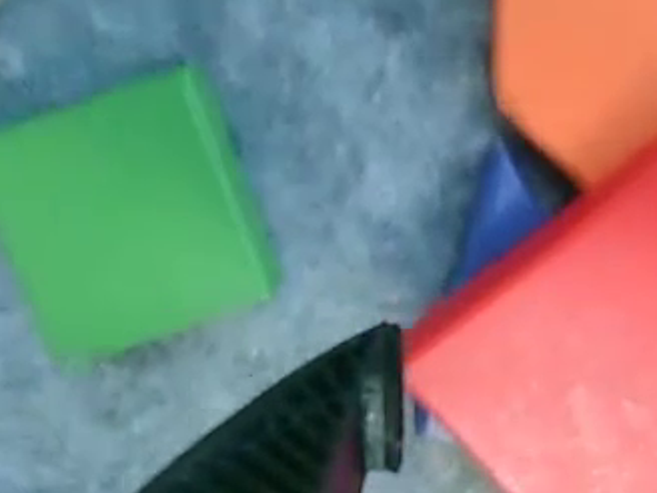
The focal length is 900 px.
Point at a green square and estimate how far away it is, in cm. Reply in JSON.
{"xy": [119, 207], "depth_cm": 12.8}
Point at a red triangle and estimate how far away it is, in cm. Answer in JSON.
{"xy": [615, 345], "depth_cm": 13.0}
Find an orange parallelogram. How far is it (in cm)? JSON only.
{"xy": [581, 5], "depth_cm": 12.3}
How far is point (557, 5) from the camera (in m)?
0.123
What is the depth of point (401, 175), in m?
0.138
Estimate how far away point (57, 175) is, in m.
0.126
